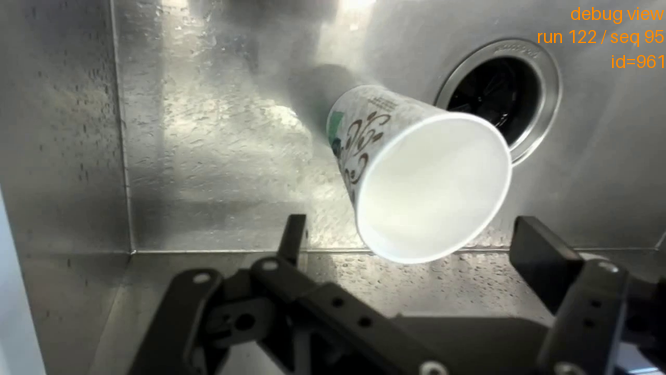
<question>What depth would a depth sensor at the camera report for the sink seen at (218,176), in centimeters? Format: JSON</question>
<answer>{"estimate_cm": 28.0}</answer>
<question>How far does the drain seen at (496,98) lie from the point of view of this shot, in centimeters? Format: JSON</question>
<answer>{"estimate_cm": 33.0}</answer>
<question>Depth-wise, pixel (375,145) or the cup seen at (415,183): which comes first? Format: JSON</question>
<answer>{"estimate": "pixel (375,145)"}</answer>
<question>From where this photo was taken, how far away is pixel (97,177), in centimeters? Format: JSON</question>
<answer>{"estimate_cm": 20.6}</answer>
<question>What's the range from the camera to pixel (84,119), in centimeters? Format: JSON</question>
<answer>{"estimate_cm": 18.2}</answer>
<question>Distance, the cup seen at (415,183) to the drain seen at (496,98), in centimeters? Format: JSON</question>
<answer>{"estimate_cm": 16.2}</answer>
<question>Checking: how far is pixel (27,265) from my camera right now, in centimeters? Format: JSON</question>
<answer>{"estimate_cm": 12.6}</answer>
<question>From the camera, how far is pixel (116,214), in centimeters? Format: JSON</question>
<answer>{"estimate_cm": 24.8}</answer>
